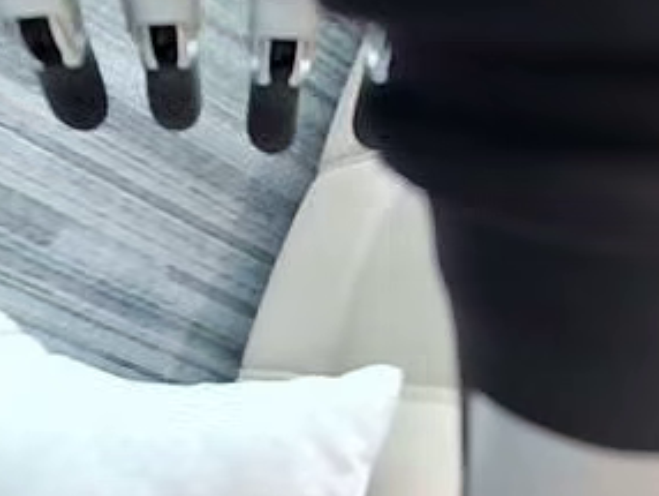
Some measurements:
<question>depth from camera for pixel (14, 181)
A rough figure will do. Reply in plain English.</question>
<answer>From the viewpoint of this photo, pixel (14, 181) is 21 inches away.</answer>
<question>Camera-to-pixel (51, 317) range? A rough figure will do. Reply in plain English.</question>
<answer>Along the camera's viewing axis, pixel (51, 317) is 21 inches out.</answer>
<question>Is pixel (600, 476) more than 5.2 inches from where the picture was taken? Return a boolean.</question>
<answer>False</answer>
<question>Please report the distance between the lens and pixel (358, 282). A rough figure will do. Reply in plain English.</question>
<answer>Seen from the camera, pixel (358, 282) lies at a depth of 20 inches.</answer>
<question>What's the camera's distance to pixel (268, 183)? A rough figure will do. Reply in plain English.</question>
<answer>The camera is separated from pixel (268, 183) by 25 inches.</answer>
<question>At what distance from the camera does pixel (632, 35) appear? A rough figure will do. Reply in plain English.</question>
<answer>By my estimate, pixel (632, 35) is 2 inches from the camera.</answer>
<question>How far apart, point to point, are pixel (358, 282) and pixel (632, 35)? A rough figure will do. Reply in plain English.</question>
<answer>A string stretched from pixel (358, 282) to pixel (632, 35) would measure 18 inches.</answer>
